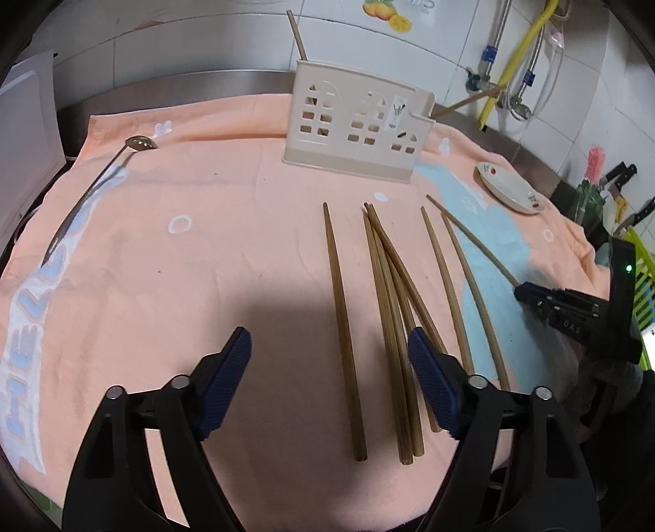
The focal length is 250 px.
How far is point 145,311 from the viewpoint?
0.479 feet

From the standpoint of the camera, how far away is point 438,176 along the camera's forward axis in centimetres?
41.3

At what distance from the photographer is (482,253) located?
0.915ft

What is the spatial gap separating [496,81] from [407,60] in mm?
250

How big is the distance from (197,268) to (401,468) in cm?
20.6

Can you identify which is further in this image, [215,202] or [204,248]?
[215,202]

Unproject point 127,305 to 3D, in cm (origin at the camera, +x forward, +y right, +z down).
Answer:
(14.3, -15.3, 3.2)

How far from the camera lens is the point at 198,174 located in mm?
264

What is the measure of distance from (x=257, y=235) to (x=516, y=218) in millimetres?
466

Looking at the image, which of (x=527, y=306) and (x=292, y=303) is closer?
(x=292, y=303)

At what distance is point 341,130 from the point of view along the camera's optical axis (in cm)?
28.7

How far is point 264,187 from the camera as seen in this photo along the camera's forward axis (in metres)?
0.270

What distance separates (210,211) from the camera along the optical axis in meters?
0.227

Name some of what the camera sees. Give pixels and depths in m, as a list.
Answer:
- loose chopsticks (389, 327): 0.180 m
- holder (356, 131): 0.287 m

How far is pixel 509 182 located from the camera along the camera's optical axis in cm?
48.0

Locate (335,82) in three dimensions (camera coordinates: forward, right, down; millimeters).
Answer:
(238, 7, -211)

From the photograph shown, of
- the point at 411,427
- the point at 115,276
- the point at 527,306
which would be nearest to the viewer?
the point at 411,427

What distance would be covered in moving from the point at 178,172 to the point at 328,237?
0.210 metres
